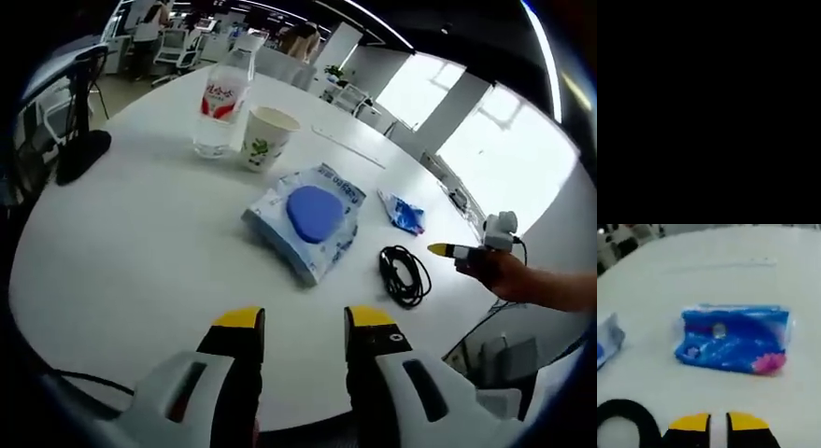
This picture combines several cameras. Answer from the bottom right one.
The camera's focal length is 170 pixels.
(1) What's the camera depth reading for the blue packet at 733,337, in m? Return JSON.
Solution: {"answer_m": 0.196}
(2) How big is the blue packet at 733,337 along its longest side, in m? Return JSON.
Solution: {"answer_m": 0.123}
